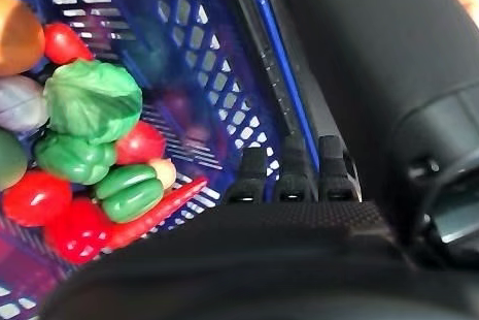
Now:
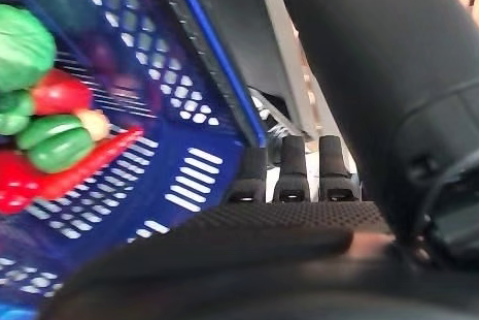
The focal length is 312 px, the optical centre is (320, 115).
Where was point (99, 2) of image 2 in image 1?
[194, 64]
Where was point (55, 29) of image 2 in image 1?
[144, 85]
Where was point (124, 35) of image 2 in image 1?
[210, 93]
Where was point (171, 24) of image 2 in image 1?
[261, 86]
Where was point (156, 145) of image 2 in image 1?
[218, 195]
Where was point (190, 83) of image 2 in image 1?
[264, 139]
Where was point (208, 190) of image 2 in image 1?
hidden
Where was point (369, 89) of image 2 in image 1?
on the gripper
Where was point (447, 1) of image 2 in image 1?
on the gripper
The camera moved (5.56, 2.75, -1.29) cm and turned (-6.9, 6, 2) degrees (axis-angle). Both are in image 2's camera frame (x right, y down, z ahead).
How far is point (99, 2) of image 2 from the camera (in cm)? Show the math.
Same point in image 1: (194, 64)
Lens distortion: small
With the camera's turn undone = (194, 64) rotated by (6.9, -6, -2) degrees = (147, 26)
Disparity in x = 147 − 99 = 48 px
Pixels from centre = 147 − 320 = -173 px
Depth = (focal length × move right − pixels from centre × move ahead) ÷ disparity = (312 × 5.56 − (-173) × (-1.29)) ÷ 48 = (1734.72 − 223.17) ÷ 48 = 1511.55 ÷ 48 = 31.5 cm
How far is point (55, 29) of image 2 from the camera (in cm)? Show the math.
Same point in image 1: (144, 85)
Lens distortion: small
With the camera's turn undone = (144, 85) rotated by (6.9, -6, -2) degrees = (92, 50)
Disparity in x = 92 − 55 = 37 px
Pixels from centre = 92 − 320 = -228 px
Depth = (focal length × move right − pixels from centre × move ahead) ÷ disparity = (312 × 5.56 − (-228) × (-1.29)) ÷ 37 = (1734.72 − 294.12) ÷ 37 = 1440.6 ÷ 37 = 38.9 cm
